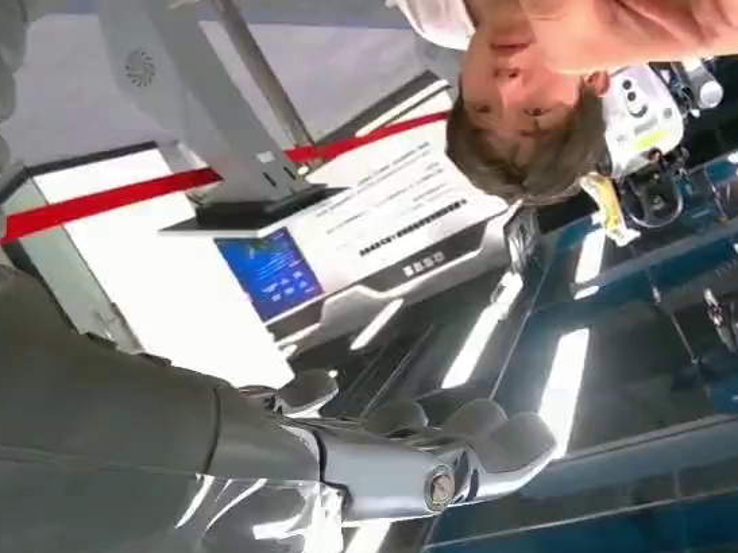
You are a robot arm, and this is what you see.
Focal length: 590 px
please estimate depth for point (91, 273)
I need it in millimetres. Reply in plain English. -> Point (91, 273) is at a depth of 3092 mm.
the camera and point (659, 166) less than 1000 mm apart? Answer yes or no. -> no
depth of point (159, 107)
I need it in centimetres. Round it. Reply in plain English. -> Point (159, 107) lies at roughly 150 cm from the camera.
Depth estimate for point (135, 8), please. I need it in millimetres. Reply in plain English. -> From the lens, point (135, 8) is about 1437 mm away.
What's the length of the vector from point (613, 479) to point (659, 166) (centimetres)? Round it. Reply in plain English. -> The direct distance between point (613, 479) and point (659, 166) works out to 126 cm.
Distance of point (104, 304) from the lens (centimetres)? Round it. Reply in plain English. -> Point (104, 304) lies at roughly 311 cm from the camera.
